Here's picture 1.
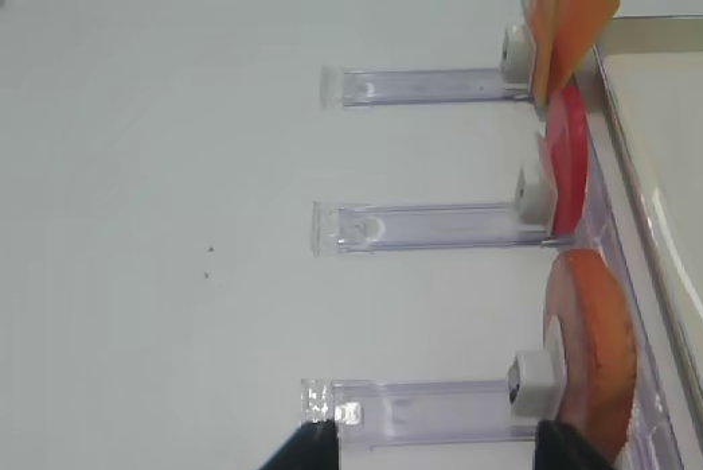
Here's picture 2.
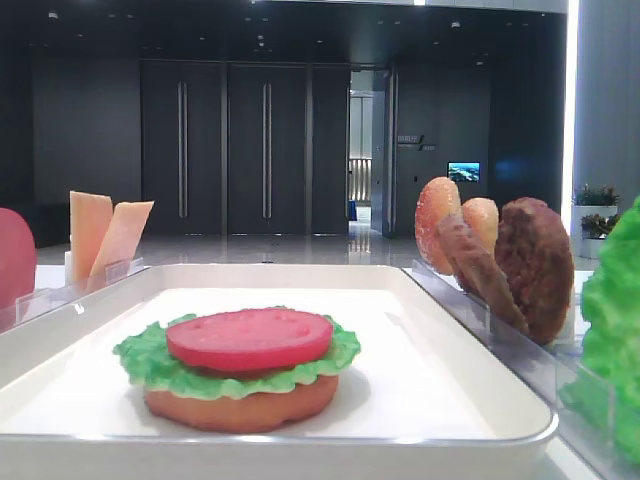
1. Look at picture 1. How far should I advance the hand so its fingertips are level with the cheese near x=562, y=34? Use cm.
roughly 37.0 cm
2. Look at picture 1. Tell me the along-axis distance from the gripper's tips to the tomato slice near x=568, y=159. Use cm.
roughly 24.6 cm
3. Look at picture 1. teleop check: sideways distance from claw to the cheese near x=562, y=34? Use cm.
right by 9.0 cm
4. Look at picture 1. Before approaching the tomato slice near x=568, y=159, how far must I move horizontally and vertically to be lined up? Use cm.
right by 7.3 cm, up by 0.9 cm
